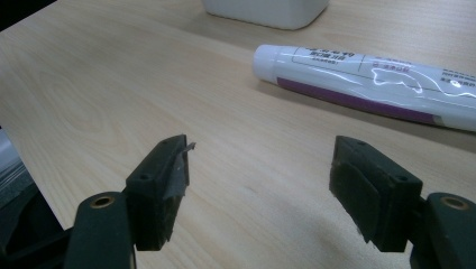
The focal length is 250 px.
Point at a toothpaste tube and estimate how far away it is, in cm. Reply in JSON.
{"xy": [371, 79], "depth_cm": 15.1}
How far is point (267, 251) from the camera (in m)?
0.129
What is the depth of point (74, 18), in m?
0.386
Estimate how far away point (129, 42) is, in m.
0.300
